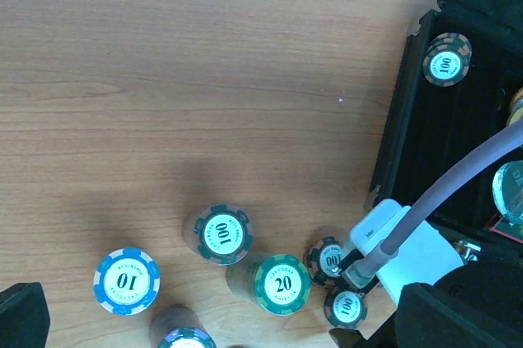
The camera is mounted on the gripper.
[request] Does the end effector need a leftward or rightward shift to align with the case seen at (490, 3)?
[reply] right
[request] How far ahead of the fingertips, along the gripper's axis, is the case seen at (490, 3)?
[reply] 32.4 cm
